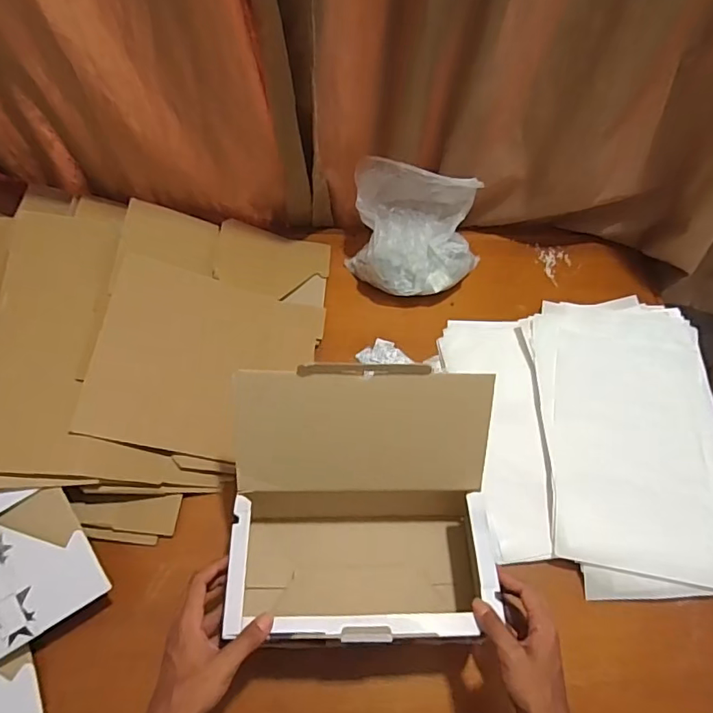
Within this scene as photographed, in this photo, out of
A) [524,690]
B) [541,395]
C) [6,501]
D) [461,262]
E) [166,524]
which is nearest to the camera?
[524,690]

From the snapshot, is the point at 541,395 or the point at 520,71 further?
the point at 541,395

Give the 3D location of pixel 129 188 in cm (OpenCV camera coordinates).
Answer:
(-35.9, -26.5, 82.0)

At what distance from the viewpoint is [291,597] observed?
62.9 centimetres

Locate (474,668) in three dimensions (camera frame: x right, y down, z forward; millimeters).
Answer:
(144, 382, 635)

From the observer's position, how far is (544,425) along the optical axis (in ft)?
2.474

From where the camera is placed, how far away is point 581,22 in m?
0.608

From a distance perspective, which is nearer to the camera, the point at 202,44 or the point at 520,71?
the point at 202,44

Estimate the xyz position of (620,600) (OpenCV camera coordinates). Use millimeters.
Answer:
(338, 313, 664)

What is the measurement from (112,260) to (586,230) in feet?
2.592

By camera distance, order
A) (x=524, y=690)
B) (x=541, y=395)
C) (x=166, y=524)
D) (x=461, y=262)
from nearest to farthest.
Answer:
(x=524, y=690)
(x=166, y=524)
(x=541, y=395)
(x=461, y=262)

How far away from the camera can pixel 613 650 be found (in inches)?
25.37

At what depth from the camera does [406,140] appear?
0.772m

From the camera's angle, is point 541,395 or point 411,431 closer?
point 411,431

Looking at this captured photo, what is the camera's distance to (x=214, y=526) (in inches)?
28.07

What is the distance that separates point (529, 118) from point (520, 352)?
0.341 metres

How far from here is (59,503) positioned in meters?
0.625

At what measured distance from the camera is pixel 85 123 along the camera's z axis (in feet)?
2.273

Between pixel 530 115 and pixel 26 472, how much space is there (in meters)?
0.815

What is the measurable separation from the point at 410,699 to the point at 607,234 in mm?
785

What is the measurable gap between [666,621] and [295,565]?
476mm

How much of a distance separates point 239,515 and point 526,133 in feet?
2.176

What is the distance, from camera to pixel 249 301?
82.0 cm
